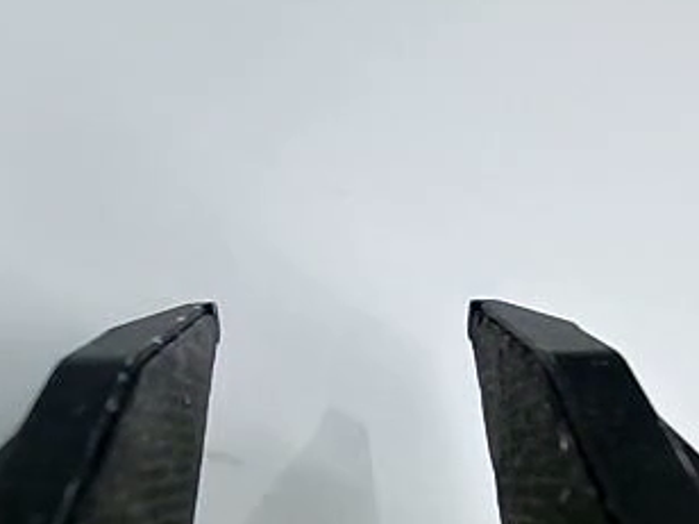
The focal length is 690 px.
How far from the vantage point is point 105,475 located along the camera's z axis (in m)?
0.058

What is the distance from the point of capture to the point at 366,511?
100mm

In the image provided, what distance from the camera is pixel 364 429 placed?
0.106 meters

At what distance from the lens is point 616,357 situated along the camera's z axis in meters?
0.071

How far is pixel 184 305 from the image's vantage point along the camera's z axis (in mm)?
98

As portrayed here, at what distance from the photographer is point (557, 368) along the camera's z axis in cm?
6.9

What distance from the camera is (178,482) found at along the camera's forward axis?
0.263 ft
